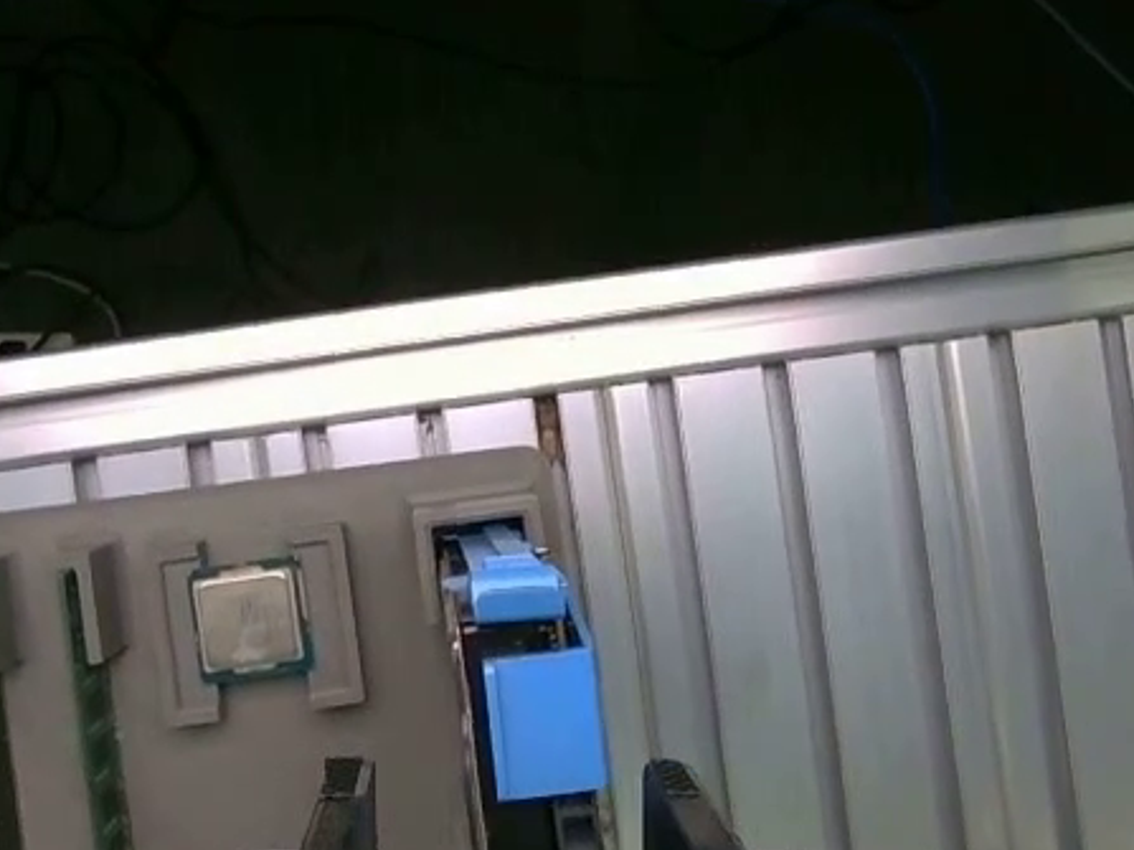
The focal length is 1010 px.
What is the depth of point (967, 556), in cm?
34.6
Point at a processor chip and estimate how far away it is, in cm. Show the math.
Pixel: (244, 607)
Opposite edges: (243, 566), (257, 676)
Span in pixels = sqrt((257 - 243)^2 + (676 - 566)^2) = 111 px
Real span ≈ 3.6 cm
Depth = focal length * real span / span in pixels = 1010 * 3.6 / 111 = 32.8 cm
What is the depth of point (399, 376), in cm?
34.5
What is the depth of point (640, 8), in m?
1.18
